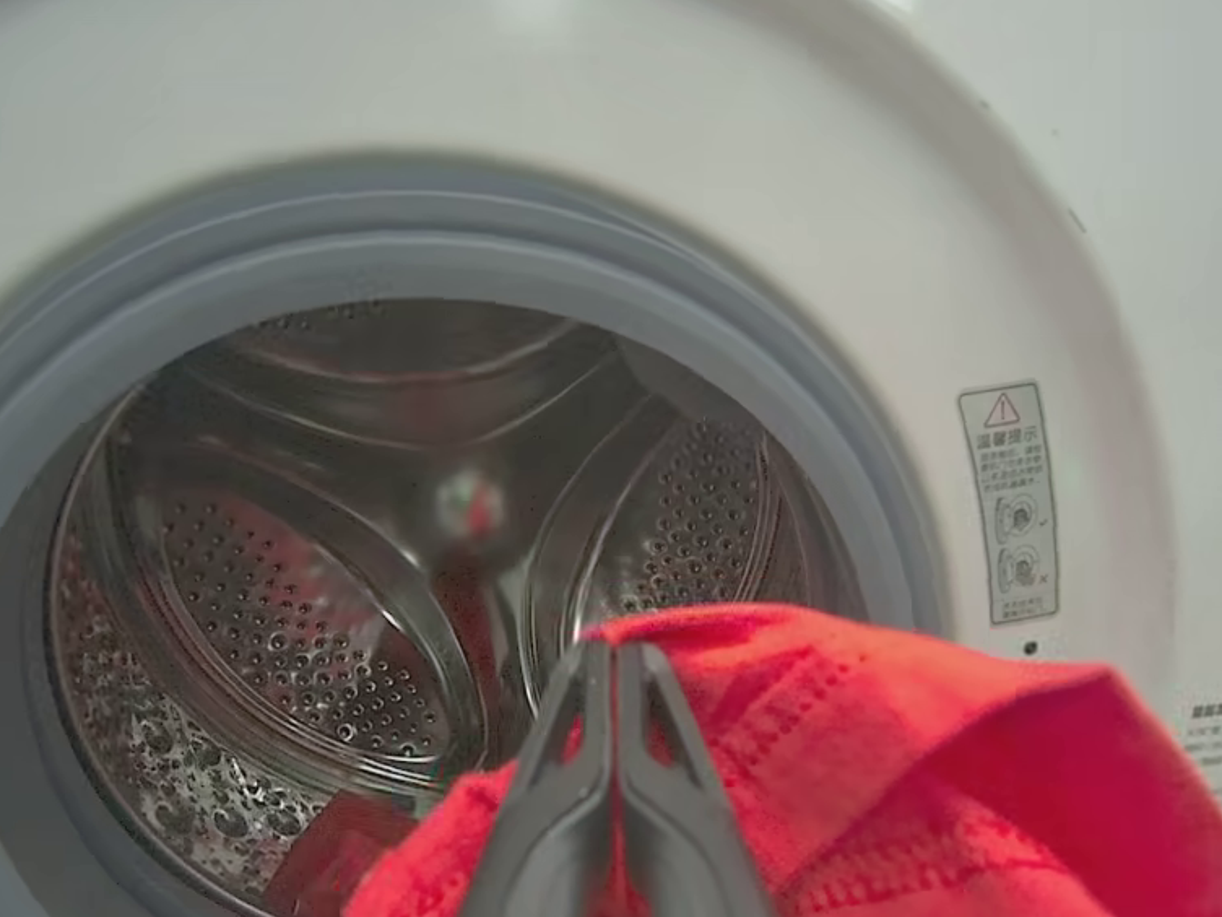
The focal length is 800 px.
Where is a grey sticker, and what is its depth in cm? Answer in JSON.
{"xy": [1000, 412], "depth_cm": 23.2}
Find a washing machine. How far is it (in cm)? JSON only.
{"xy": [840, 366], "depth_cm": 22.8}
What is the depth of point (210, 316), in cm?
20.0
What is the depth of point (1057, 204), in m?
0.210
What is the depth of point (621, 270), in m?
0.209
